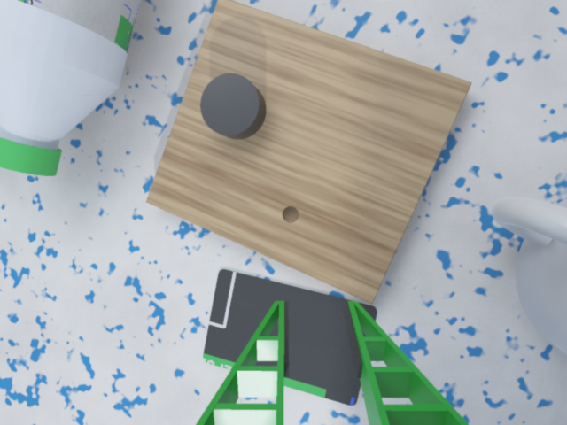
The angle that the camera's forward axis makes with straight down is 11°.
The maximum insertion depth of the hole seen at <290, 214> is 0.4 centimetres.
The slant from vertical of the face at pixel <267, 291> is 90°.
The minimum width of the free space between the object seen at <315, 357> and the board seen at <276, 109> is 0.4 centimetres.
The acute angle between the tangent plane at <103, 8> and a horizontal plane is 72°.
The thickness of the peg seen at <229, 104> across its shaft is 2.8 centimetres.
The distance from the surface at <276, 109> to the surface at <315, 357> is 12.8 centimetres.
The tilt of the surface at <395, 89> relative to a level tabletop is 0°.
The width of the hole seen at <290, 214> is 0.8 centimetres.
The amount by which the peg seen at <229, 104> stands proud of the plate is 1.4 centimetres.
